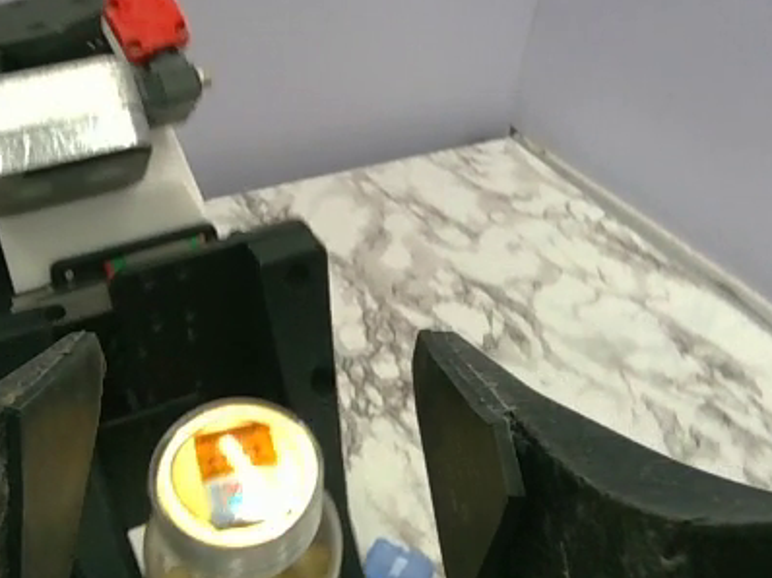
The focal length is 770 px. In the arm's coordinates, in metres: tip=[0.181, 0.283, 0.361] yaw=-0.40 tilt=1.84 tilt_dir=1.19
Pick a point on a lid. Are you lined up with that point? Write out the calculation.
Lid: pixel (235, 470)
Where the gripper would land if lowered vertically: (253, 476)
Offset right in the picture ≈ -0.004 m
Offset up in the picture ≈ 0.003 m
Picture right, in the arm's axes = (cos(yaw), sin(yaw)) = (cos(-0.40), sin(-0.40)) = (0.921, -0.389)
Picture up, in the arm's axes = (-sin(yaw), cos(yaw)) = (0.389, 0.921)
Move = offset right × picture right + offset up × picture up = -0.004 × (0.921, -0.389) + 0.003 × (0.389, 0.921) = (-0.003, 0.004) m
New position = tip + move = (0.181, 0.283) + (-0.003, 0.004) = (0.178, 0.287) m
Distance to move = √((-0.003)² + 0.004²) = 0.005 m
Lined up (within 0.02 m)? 0.005 < 0.02, so yes
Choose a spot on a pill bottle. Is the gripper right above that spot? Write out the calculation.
Pill bottle: pixel (243, 530)
Where the gripper would land if lowered vertically: (253, 476)
Offset right in the picture ≈ -0.003 m
Offset up in the picture ≈ -0.012 m
Picture right, in the arm's axes = (cos(yaw), sin(yaw)) = (cos(-0.40), sin(-0.40)) = (0.921, -0.389)
Picture up, in the arm's axes = (-sin(yaw), cos(yaw)) = (0.389, 0.921)
Move = offset right × picture right + offset up × picture up = -0.003 × (0.921, -0.389) + (-0.012) × (0.389, 0.921) = (-0.007, -0.010) m
New position = tip + move = (0.181, 0.283) + (-0.007, -0.010) = (0.174, 0.273) m
Distance to move = √((-0.007)² + (-0.010)²) = 0.012 m
Lined up (within 0.02 m)? 0.012 < 0.02, so yes
